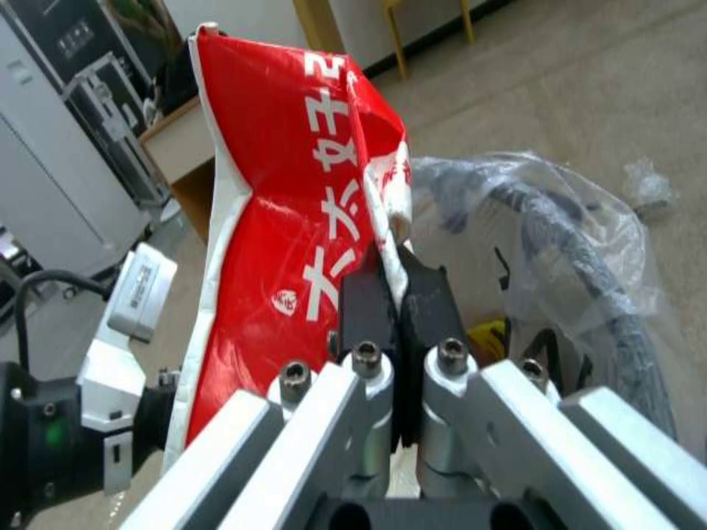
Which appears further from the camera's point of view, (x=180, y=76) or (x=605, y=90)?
(x=180, y=76)

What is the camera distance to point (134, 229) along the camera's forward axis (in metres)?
1.943

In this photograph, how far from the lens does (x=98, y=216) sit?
176.5cm

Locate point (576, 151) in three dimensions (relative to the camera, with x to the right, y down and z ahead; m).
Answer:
(0.548, -0.214, 0.883)

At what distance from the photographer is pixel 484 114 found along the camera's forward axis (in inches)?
46.90

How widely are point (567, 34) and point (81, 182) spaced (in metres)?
2.163

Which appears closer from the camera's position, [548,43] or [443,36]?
[548,43]

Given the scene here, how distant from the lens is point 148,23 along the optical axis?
2.049m

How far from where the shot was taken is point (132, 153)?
2166 millimetres

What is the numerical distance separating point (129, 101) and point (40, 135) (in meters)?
0.572

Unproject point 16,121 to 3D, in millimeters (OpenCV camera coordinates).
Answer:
(-1490, -482, 1575)

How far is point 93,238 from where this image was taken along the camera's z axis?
1755 mm

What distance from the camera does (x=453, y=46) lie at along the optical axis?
1.704m

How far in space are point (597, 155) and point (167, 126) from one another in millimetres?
1379

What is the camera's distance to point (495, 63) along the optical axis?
1378 millimetres

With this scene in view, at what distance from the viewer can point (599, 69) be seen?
40.88 inches

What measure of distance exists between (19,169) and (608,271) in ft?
7.299

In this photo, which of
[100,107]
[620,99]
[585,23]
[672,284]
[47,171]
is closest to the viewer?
[672,284]

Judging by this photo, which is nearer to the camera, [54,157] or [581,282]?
[581,282]

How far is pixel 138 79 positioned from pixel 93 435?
8.071ft

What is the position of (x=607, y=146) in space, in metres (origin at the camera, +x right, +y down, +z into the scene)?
(0.597, -0.214, 0.841)

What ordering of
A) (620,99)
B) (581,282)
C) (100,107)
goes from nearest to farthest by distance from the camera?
(581,282) → (620,99) → (100,107)

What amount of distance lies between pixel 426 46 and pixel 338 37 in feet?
1.496
